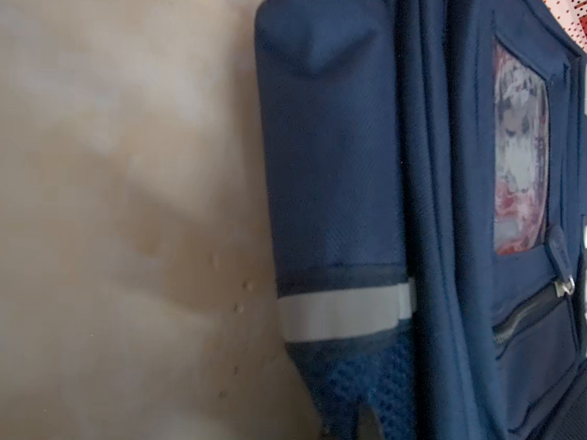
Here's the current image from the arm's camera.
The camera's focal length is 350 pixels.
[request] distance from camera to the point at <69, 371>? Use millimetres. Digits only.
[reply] 91
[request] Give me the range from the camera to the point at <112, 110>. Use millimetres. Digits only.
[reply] 104
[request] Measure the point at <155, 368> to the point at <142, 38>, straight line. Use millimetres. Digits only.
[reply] 89
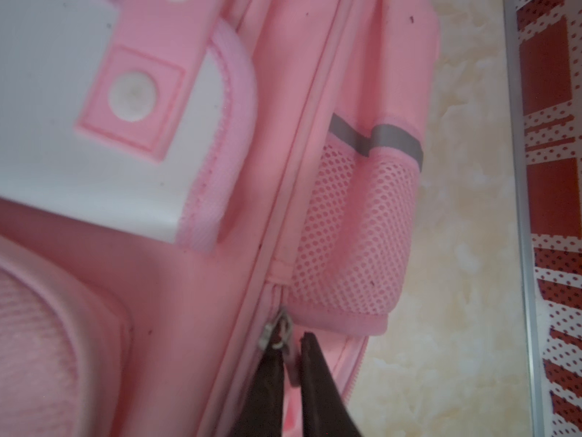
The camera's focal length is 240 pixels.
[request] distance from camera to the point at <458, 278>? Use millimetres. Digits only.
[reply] 190
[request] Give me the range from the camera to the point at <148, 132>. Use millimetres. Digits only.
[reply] 72
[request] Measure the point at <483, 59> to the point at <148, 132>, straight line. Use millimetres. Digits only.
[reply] 254
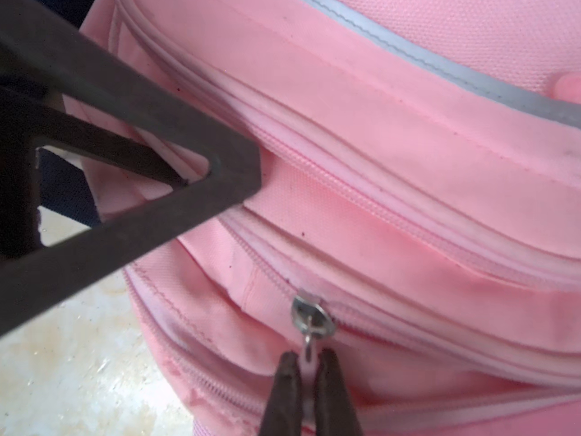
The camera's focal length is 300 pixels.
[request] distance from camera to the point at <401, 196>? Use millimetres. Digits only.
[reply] 93
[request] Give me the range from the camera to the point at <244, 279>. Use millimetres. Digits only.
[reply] 107
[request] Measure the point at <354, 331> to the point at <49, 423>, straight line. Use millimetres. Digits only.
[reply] 191
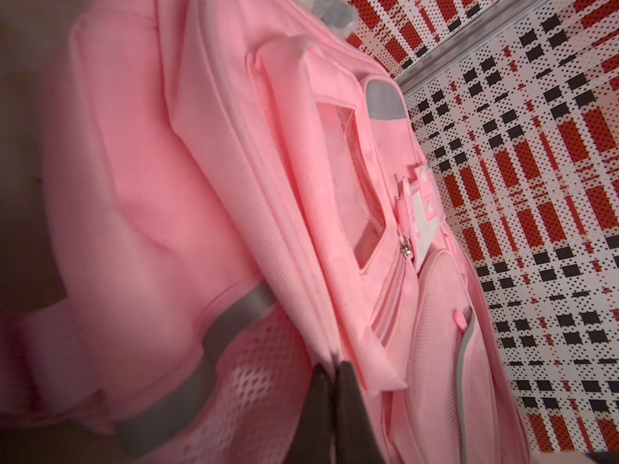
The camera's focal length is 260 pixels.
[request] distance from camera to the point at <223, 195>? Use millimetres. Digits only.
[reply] 86
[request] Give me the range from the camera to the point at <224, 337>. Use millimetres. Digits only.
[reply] 88
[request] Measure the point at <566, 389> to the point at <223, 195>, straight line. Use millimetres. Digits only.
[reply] 681
